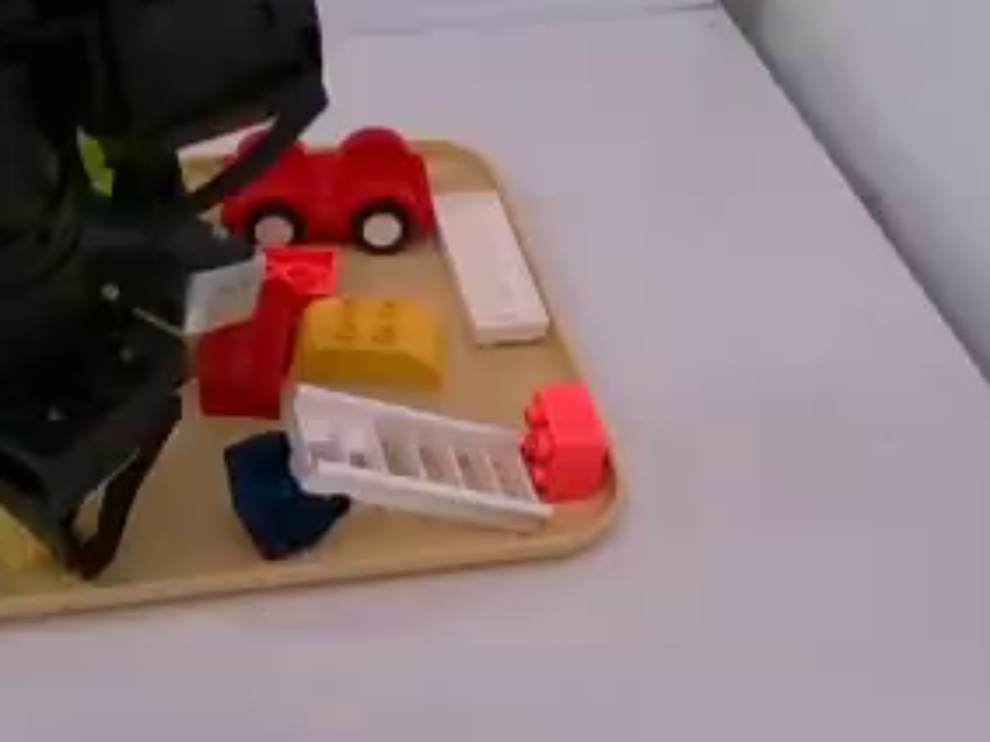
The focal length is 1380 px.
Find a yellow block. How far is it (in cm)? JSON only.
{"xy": [365, 337], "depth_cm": 55.6}
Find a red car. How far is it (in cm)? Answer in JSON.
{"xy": [334, 194], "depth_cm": 61.6}
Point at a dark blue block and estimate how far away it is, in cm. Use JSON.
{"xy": [278, 498], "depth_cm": 47.8}
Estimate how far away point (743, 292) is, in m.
0.620
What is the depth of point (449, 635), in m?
0.484
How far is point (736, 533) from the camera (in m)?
0.520
